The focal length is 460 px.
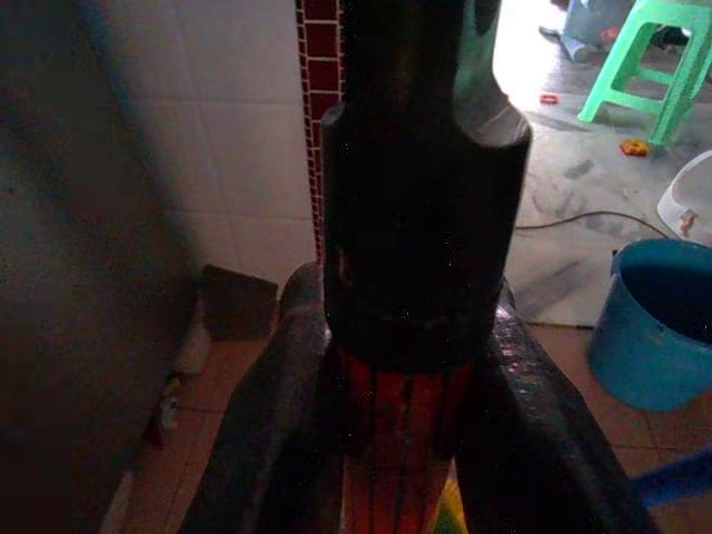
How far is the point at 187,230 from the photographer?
939mm

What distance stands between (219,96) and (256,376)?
738 millimetres

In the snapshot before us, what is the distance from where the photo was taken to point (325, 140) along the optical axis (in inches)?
2.43

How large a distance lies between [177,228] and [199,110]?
0.29 meters

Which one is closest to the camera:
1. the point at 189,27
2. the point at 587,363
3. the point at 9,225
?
the point at 9,225

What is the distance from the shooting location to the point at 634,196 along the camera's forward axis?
1334 mm

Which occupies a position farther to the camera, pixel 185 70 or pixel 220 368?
pixel 220 368

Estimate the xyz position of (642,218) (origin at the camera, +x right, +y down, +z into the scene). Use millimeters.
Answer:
(785, -142, 1260)

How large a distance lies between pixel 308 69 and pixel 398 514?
2.164 feet

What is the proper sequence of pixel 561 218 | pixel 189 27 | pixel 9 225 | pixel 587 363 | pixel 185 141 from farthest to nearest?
pixel 561 218 > pixel 587 363 > pixel 185 141 > pixel 189 27 > pixel 9 225

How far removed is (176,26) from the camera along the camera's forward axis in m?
0.64

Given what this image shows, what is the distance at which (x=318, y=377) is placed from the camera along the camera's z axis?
6.1 centimetres

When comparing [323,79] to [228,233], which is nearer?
[323,79]

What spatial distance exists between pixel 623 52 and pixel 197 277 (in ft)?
5.06

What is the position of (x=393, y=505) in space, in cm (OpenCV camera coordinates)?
(0.6, 4.3, 8.3)

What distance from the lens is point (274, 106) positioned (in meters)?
0.71

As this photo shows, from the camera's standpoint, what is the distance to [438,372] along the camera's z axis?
2.40 inches

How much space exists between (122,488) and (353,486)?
820mm

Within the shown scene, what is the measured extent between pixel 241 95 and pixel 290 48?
116 mm

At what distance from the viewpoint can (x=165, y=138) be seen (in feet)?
2.58

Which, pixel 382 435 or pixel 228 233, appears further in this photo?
pixel 228 233

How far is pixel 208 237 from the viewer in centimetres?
94.5

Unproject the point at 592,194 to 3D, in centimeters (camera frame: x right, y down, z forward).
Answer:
(69.1, -22.5, 135.0)
